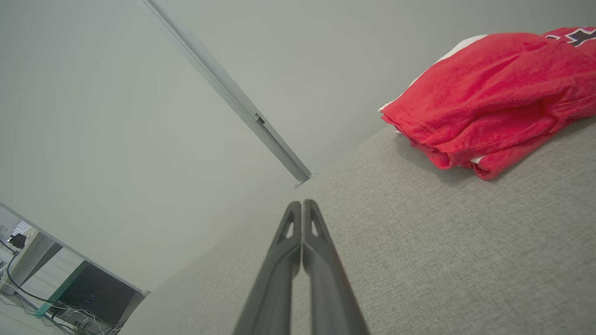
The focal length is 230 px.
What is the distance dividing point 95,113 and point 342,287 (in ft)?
3.070

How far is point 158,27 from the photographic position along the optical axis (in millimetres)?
584

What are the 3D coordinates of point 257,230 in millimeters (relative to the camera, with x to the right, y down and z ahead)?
(-76, 84, 430)

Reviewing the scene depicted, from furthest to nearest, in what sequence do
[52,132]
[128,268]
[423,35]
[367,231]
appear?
[128,268] → [52,132] → [423,35] → [367,231]

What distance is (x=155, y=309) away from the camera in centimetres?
48.4

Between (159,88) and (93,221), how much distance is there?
25.37 inches

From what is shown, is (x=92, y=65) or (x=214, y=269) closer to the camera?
(x=214, y=269)

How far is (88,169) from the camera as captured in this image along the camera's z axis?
787 mm

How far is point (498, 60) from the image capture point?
0.230 metres

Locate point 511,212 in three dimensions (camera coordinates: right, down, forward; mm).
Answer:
(158, 20, 165)

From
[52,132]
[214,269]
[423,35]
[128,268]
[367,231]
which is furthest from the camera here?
[128,268]

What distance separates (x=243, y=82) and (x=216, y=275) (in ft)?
1.684

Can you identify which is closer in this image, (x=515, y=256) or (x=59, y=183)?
(x=515, y=256)

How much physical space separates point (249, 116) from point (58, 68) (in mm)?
566

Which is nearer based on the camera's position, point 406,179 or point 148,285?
point 406,179

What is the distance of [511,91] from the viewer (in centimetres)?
18.2

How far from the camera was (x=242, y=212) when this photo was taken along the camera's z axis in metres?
0.886

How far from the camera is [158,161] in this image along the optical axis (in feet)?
2.553

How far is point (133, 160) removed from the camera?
0.773 meters

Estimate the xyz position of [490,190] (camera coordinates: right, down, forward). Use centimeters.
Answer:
(16.1, 0.4, 18.7)

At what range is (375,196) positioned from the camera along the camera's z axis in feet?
0.901

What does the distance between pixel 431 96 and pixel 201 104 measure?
63.6 cm

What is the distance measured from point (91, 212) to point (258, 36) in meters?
0.910
